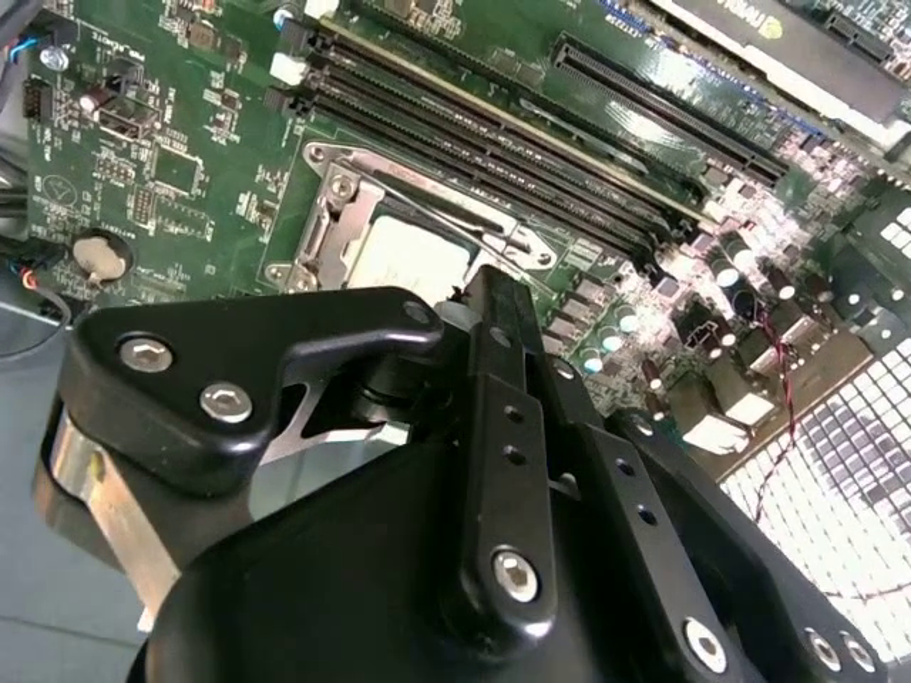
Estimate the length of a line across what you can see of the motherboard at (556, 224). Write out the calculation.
Physical size ≈ 31.8 cm
Endpoints: (30, 224), (850, 224)
Size in pixels = 850 - 30 = 820 px
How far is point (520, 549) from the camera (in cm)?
6.6
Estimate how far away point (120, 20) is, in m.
0.176
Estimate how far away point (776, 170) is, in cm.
18.8
